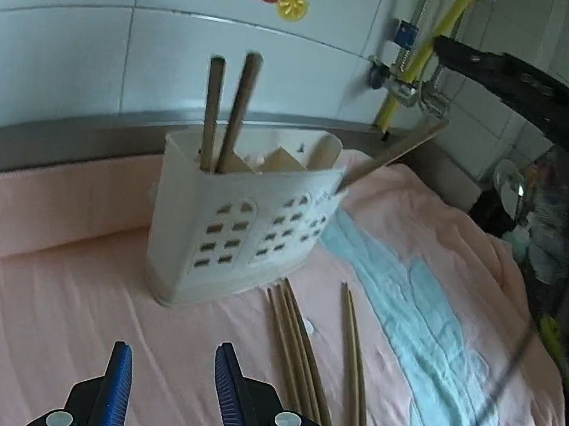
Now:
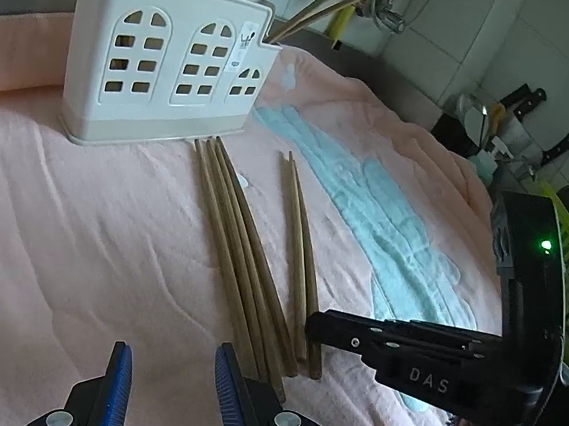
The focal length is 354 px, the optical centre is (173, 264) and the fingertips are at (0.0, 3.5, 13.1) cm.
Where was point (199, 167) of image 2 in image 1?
[273, 321]
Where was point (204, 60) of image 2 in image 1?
[281, 227]
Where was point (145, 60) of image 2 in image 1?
[231, 240]
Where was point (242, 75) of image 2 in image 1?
[312, 225]
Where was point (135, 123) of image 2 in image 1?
[218, 284]
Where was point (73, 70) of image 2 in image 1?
[160, 242]
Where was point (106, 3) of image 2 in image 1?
[200, 201]
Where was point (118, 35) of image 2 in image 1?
[209, 225]
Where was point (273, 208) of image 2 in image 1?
[335, 353]
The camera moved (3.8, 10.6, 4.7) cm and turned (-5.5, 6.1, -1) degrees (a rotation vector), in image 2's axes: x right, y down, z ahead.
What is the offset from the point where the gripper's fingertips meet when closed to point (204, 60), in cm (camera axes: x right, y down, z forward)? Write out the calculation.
Match in image 1: (281, 227)
Lens distortion: too large to triangulate
Estimated depth ≈ 25.0 cm
Right of the camera ≈ 2.4 cm
Down from the camera ≈ -16.5 cm
Offset = (right, down, depth) − fingertips = (2.4, -16.5, 25.0) − (0.0, 3.5, 13.1) = (2.4, -20.0, 11.9) cm
If I closed now, would that point be between the fingertips? no
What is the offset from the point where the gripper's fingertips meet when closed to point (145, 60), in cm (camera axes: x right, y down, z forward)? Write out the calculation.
Match in image 1: (231, 240)
Lens distortion: too large to triangulate
Estimated depth ≈ 23.0 cm
Right of the camera ≈ -2.1 cm
Down from the camera ≈ -15.1 cm
Offset = (right, down, depth) − fingertips = (-2.1, -15.1, 23.0) − (0.0, 3.5, 13.1) = (-2.1, -18.6, 9.9) cm
If I closed now, would that point be between the fingertips? no
